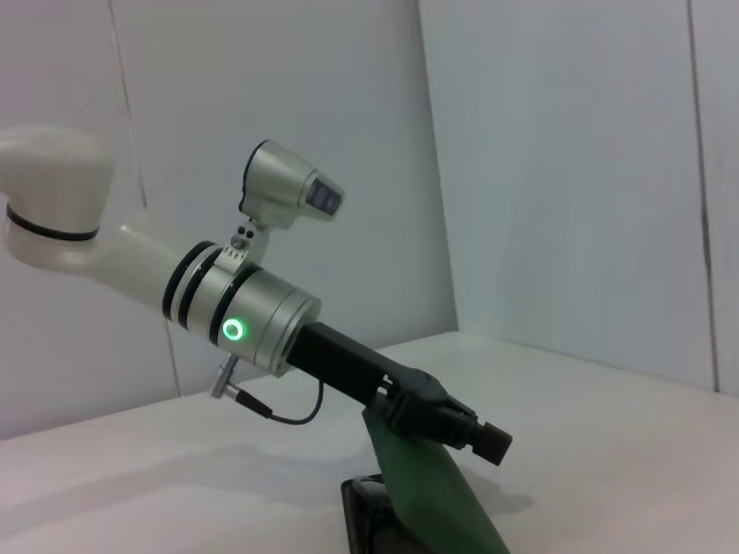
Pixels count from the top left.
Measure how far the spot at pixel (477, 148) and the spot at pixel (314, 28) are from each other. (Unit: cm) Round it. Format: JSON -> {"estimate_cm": 23}
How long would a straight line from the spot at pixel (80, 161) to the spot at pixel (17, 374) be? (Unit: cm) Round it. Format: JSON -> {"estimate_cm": 41}
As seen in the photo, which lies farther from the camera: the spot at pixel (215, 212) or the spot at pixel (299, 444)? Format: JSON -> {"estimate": "spot at pixel (215, 212)"}
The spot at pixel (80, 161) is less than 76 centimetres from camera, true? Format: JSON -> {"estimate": true}
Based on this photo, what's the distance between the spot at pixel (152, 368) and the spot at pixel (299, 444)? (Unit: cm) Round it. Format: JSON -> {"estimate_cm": 26}
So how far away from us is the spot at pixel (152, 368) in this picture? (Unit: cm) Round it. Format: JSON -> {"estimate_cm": 79}
